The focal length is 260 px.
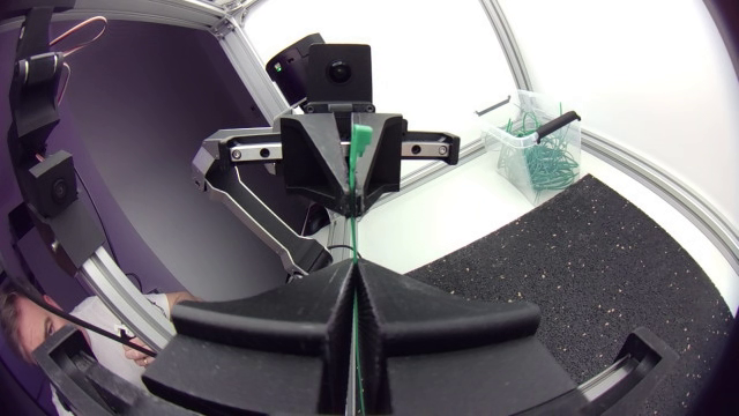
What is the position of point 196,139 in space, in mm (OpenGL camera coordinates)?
(-1197, 411, -1649)

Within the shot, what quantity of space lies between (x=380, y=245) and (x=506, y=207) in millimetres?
323

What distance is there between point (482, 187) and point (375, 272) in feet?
2.07

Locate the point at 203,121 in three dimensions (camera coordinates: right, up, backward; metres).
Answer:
(-1.235, 0.582, -1.778)

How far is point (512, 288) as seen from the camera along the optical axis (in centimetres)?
34.7

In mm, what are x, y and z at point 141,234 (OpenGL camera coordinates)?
(-1108, -200, -990)

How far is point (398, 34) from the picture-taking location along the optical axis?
2.130ft

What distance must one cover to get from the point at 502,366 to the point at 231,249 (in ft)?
5.93

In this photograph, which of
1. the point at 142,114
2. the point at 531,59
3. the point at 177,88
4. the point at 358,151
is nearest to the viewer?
the point at 358,151

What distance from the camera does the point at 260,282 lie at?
1.68 meters

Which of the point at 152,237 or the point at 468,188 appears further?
the point at 152,237

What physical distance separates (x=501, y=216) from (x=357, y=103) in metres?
0.47

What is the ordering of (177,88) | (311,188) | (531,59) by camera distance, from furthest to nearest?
(177,88) → (531,59) → (311,188)

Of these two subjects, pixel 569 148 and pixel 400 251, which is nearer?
pixel 569 148

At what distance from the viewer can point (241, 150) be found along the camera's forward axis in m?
0.16

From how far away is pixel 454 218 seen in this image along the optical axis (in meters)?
0.59

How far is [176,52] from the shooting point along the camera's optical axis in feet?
5.33

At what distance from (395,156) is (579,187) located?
50.0 centimetres

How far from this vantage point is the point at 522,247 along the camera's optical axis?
1.298ft

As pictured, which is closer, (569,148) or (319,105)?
(319,105)

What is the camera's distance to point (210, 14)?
49.4cm

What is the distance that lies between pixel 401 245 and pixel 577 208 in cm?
41.2

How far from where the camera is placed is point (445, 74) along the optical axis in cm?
69.7
